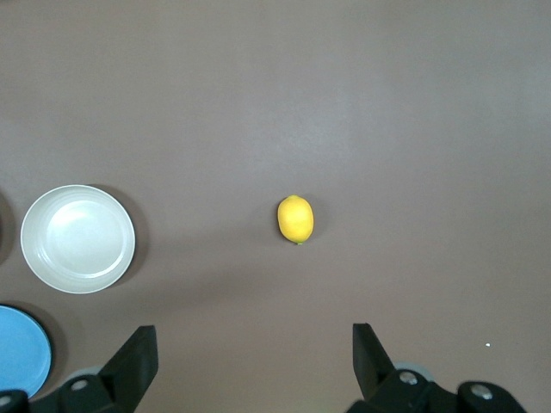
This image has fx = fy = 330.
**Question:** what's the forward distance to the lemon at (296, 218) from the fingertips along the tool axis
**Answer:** Something like 42.0 centimetres.

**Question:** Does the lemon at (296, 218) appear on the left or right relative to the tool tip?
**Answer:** Hmm, right.

